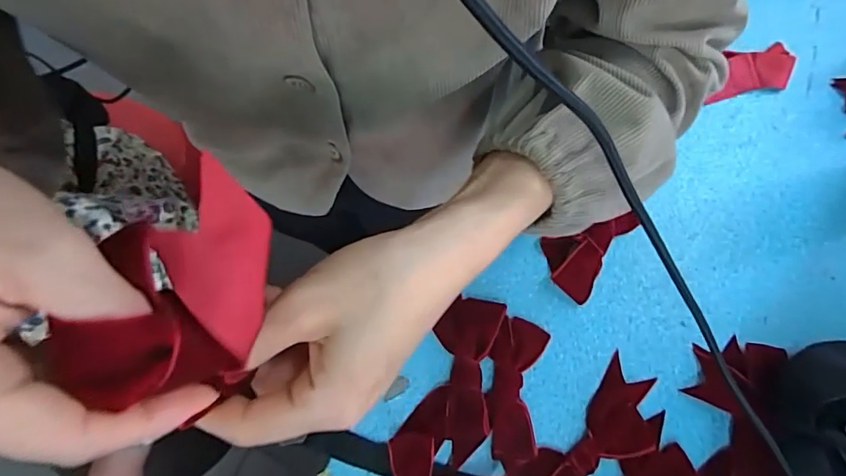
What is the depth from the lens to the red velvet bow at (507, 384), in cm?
44.1
